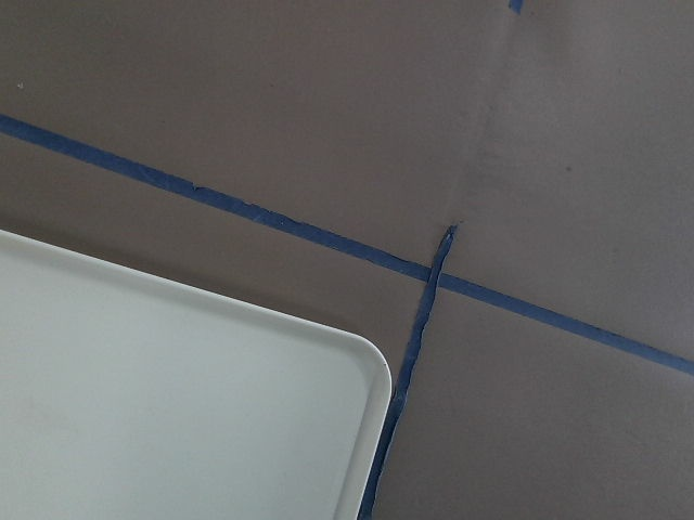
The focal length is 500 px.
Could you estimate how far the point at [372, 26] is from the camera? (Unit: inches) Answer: Roughly 13.5 in.
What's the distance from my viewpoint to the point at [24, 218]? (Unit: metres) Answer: Maybe 0.285 m.
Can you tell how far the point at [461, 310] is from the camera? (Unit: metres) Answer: The camera is 0.350 m from the point at [461, 310].
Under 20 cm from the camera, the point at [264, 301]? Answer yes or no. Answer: no
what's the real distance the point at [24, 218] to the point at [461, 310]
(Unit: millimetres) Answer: It's about 276 mm.
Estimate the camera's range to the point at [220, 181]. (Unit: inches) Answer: Close to 12.3 in.
